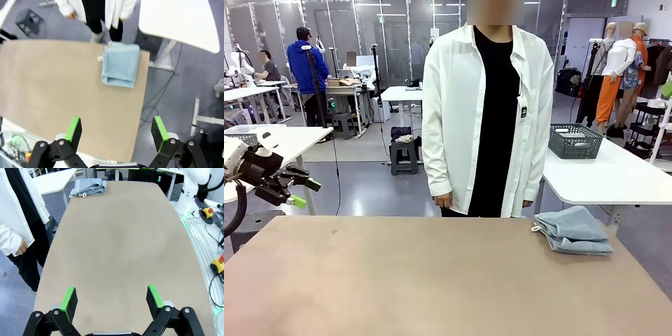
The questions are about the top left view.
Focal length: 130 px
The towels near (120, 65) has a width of 18.0 centimetres.
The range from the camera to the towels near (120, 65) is 62.9 centimetres.
